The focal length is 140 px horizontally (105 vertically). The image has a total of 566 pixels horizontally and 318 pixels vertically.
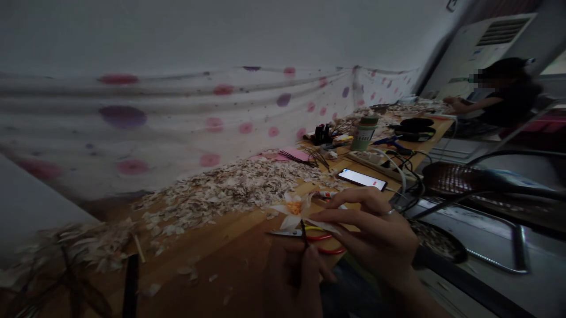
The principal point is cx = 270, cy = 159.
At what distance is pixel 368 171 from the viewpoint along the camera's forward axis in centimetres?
56.2

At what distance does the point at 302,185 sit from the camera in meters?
0.532

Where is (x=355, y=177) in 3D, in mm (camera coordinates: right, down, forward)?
(325, 92, 533)

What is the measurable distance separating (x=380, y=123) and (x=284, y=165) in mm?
1041

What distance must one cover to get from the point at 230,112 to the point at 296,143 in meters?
0.475

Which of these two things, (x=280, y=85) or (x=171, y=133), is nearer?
(x=171, y=133)

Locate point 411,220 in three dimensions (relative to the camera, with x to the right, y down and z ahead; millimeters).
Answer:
(824, 472, 813)

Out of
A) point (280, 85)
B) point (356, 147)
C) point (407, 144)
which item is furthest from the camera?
point (407, 144)

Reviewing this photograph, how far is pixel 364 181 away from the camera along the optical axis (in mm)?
511

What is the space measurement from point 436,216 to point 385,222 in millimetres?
1585

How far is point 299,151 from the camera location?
0.778 m

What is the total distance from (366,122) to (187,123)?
30.17 inches

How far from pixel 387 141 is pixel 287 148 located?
0.522 m

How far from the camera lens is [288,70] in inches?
25.06

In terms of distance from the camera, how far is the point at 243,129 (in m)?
0.652

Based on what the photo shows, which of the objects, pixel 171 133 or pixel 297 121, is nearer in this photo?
pixel 171 133

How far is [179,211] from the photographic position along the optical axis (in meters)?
0.457

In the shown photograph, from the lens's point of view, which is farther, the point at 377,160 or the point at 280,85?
the point at 280,85

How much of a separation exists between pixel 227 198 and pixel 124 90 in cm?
49.6

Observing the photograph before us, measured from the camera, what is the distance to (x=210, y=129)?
0.563m

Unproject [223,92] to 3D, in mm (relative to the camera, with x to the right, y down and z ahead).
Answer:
(-171, -326, 509)

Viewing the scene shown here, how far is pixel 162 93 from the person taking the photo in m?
0.420

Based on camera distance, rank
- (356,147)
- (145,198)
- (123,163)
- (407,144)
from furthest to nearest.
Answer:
(407,144)
(356,147)
(145,198)
(123,163)
